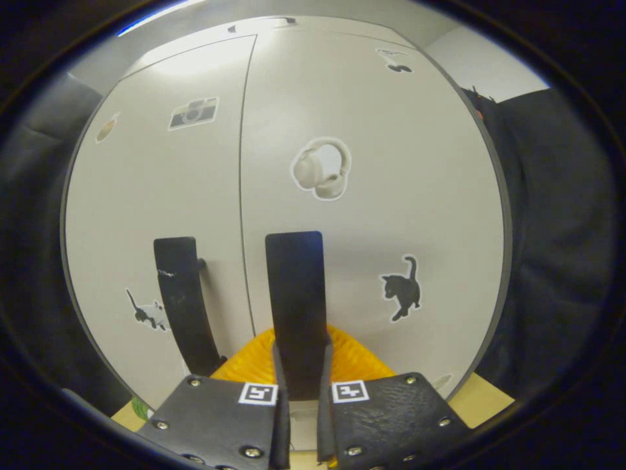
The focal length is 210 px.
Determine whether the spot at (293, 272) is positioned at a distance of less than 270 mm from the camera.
yes
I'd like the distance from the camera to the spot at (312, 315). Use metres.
It's roughly 0.116 m from the lens.
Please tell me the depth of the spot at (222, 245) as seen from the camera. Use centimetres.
Roughly 14.4 cm.
